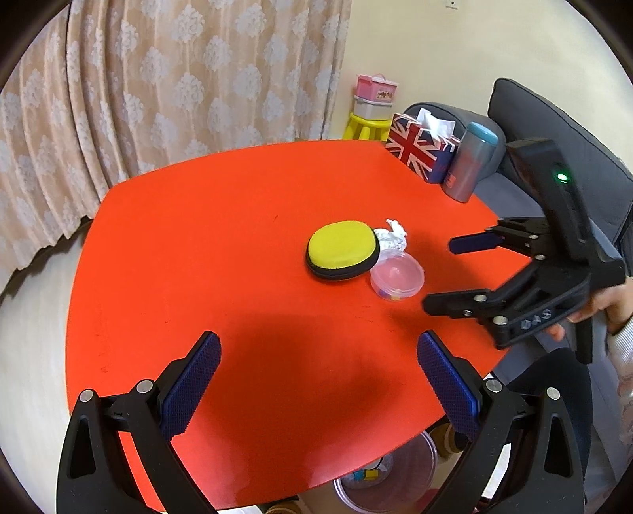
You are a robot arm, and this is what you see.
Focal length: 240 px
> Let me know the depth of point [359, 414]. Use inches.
6.8
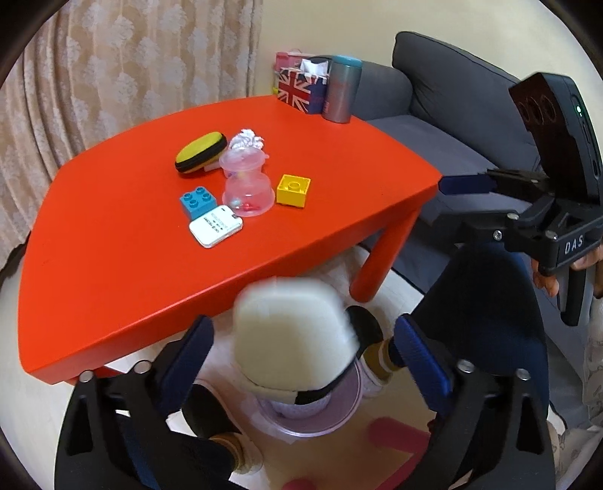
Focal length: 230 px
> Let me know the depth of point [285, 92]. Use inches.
19.4
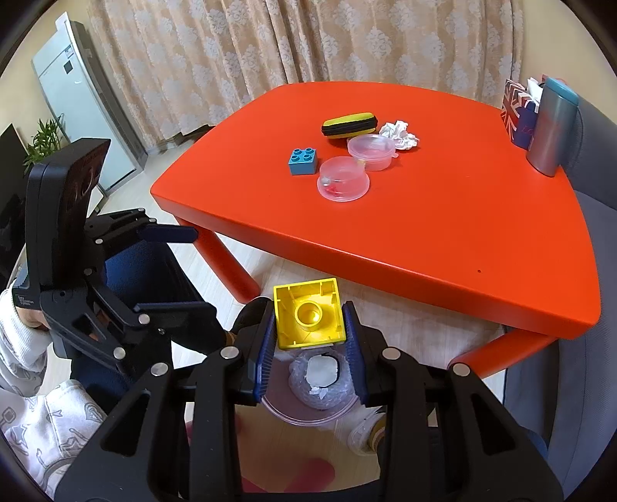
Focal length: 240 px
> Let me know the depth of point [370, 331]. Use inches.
3.6
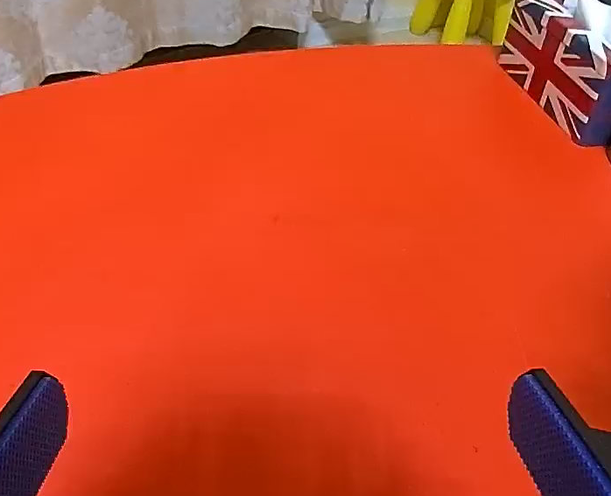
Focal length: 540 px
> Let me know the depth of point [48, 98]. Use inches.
17.8
